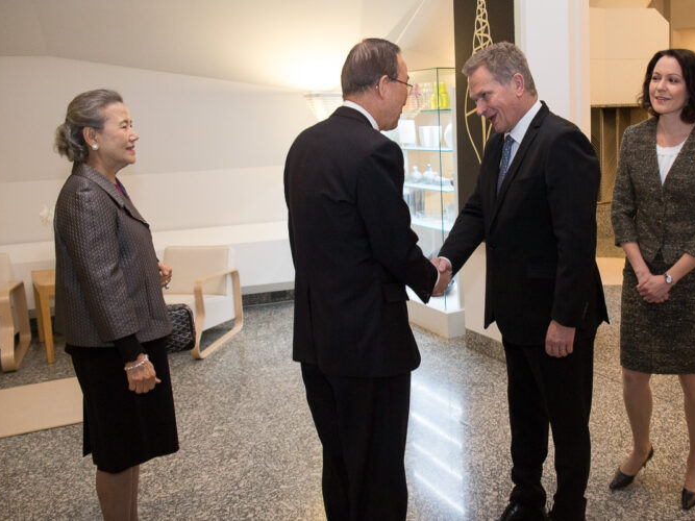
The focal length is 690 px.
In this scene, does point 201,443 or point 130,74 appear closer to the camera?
point 201,443

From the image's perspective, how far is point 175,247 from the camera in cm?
607

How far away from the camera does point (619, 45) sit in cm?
793

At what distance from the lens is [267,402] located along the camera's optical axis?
4.32 meters

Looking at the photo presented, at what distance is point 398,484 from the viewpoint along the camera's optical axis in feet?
7.19

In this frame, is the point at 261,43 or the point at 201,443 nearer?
the point at 201,443

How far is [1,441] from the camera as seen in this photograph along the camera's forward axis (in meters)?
4.06

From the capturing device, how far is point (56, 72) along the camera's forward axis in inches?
280

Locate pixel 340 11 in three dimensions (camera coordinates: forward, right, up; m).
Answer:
(6.75, -0.07, 2.43)

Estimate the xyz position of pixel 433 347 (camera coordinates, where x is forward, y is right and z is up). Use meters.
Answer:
(5.07, 0.64, -0.64)

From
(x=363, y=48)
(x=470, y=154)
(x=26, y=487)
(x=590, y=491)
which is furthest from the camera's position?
(x=470, y=154)

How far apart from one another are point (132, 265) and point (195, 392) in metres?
2.44

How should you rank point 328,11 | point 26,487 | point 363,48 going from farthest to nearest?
1. point 328,11
2. point 26,487
3. point 363,48

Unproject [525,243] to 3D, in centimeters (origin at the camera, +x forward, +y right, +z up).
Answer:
(230, 60, 6)

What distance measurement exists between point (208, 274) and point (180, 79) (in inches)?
105

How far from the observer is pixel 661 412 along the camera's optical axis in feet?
11.8

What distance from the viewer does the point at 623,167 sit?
277 cm

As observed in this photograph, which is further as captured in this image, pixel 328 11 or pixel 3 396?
pixel 328 11

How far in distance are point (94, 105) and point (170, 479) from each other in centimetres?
191

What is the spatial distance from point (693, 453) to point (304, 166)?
2003 mm

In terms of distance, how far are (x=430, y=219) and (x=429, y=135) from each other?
2.15 feet

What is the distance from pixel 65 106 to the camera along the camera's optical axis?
283 inches

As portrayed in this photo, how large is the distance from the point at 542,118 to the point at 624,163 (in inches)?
27.2
